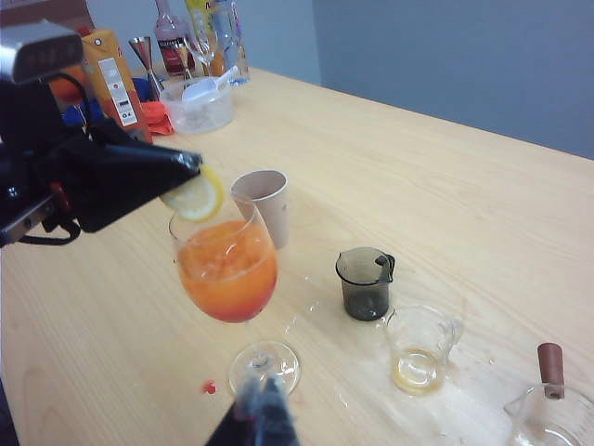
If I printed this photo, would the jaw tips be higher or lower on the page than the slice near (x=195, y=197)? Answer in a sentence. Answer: The jaw tips are lower in the photo.
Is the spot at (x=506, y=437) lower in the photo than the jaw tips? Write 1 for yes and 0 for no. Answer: 1.
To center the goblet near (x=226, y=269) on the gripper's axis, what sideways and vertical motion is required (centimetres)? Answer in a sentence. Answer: To line the gripper up with the goblet near (x=226, y=269) in its own frame, it should move 5.0 centimetres to the left and 10.9 centimetres down.
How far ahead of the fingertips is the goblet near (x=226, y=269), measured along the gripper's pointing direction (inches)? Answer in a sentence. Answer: In the pointing direction, the distance still to close between the jaws and the goblet near (x=226, y=269) is 7.1 inches.
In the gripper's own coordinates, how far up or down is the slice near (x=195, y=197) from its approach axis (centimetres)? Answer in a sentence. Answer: The up/down offset of the slice near (x=195, y=197) from the tool axis, in the gripper's frame, is 6.3 centimetres down.
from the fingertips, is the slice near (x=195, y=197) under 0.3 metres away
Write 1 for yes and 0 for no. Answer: 1
